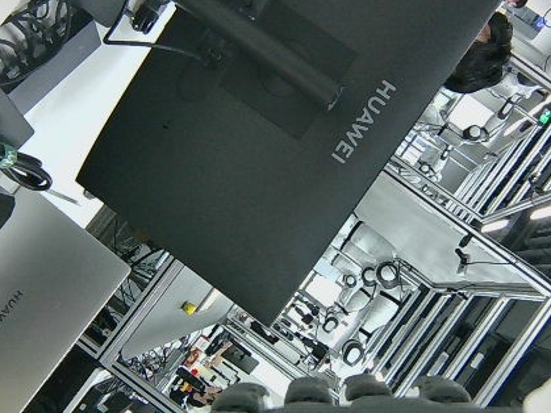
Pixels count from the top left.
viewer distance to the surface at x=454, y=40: 0.686 m
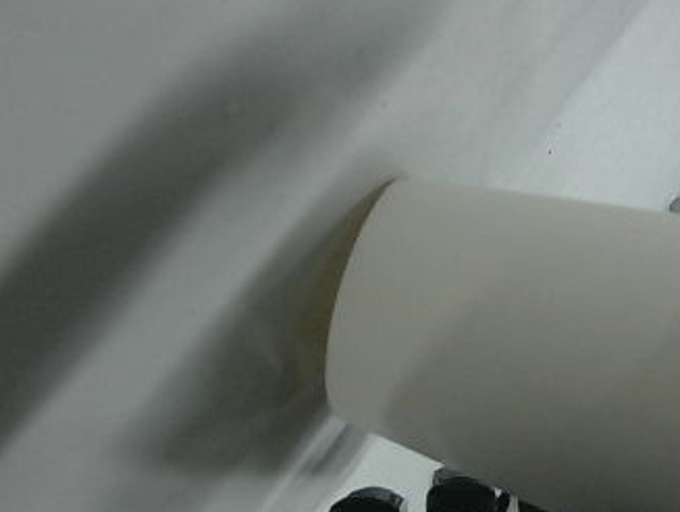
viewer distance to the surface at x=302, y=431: 0.225 m
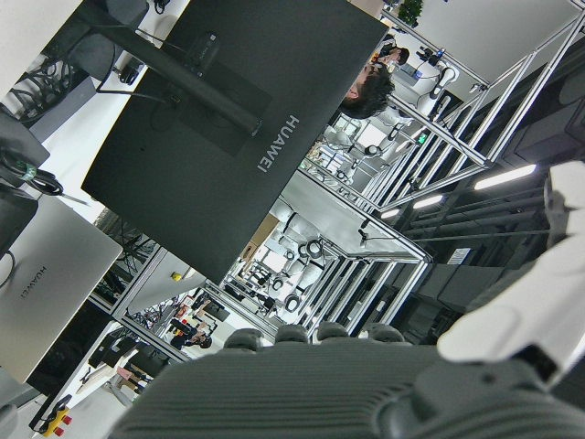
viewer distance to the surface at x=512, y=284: 0.113 m
